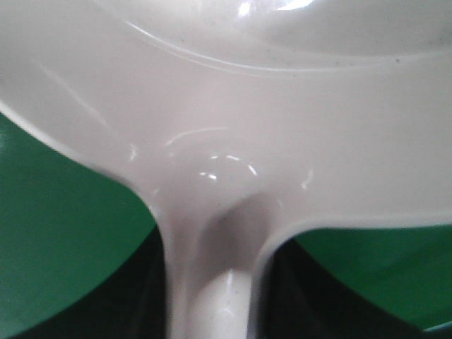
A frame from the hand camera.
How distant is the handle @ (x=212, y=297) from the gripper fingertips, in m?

Roughly 0.020m.

